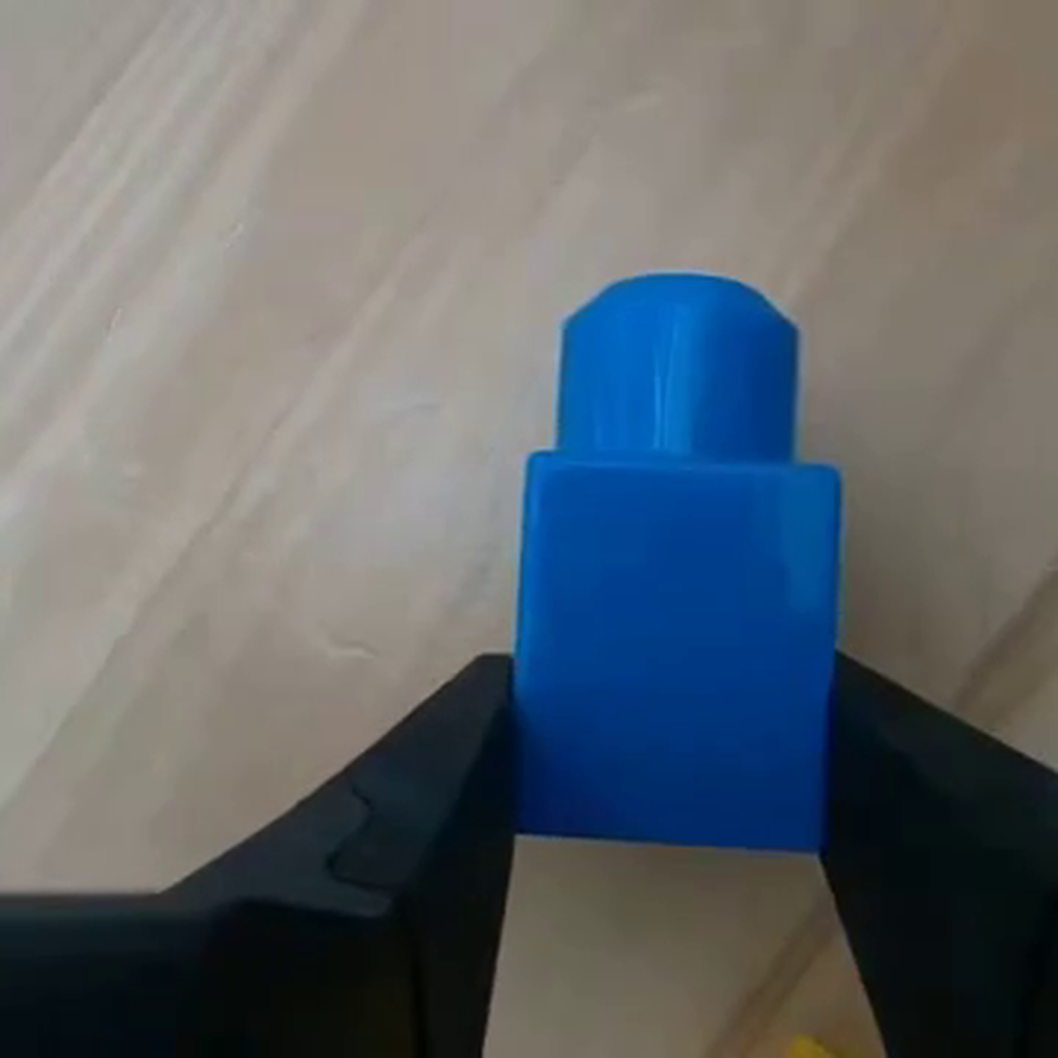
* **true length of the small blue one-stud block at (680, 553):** 55 millimeters
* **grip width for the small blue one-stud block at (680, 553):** 30 millimeters
